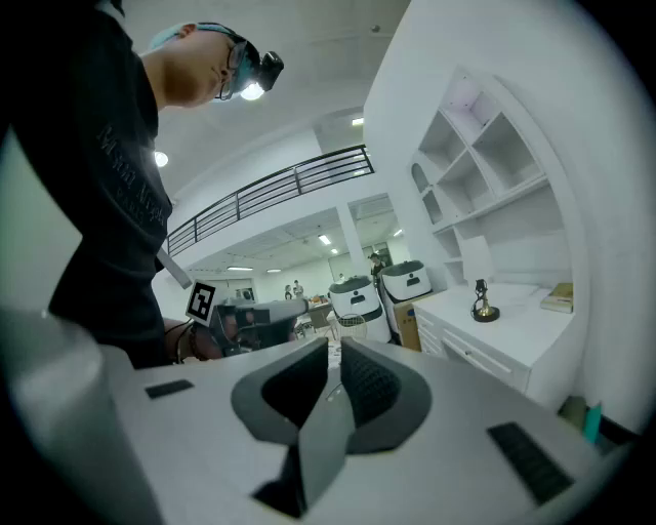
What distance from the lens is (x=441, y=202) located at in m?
0.91

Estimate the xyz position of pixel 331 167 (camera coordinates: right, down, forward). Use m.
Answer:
(0.040, -1.915, 2.926)

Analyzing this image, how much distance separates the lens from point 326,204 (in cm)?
272.7

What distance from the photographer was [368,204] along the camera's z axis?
3.01 meters

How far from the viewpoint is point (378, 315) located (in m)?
1.69

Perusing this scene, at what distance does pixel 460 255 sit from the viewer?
3.547 feet

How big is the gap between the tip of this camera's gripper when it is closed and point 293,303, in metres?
0.13

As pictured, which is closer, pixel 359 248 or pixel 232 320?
pixel 232 320

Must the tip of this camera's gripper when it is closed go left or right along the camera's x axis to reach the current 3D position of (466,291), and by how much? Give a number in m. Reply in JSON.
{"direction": "right", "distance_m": 1.006}

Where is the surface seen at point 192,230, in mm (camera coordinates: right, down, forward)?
(-3877, -839, 3472)

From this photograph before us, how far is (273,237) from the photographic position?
3723 millimetres

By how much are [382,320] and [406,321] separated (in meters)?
0.37

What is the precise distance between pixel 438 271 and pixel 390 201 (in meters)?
2.04

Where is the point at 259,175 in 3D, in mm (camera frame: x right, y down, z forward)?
(-1669, -2012, 3247)

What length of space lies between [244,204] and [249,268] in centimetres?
238.6

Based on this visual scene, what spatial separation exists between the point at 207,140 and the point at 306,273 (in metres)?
4.87

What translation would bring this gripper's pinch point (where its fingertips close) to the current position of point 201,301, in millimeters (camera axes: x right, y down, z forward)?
(-199, 14, 95)

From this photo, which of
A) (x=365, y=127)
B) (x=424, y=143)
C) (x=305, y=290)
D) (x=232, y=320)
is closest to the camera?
(x=232, y=320)

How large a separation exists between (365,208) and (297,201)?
4.697 feet

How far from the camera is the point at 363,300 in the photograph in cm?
165.8

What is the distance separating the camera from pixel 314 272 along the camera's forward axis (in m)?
5.39

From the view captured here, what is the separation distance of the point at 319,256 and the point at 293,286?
1418mm

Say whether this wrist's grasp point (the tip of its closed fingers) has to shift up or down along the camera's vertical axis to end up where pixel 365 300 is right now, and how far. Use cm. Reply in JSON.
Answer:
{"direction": "down", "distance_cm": 40.4}

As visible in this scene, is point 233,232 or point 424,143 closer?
point 424,143

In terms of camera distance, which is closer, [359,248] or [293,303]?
[293,303]

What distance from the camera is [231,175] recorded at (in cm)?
340.2

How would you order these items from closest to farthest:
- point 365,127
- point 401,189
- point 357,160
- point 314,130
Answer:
point 401,189
point 365,127
point 357,160
point 314,130
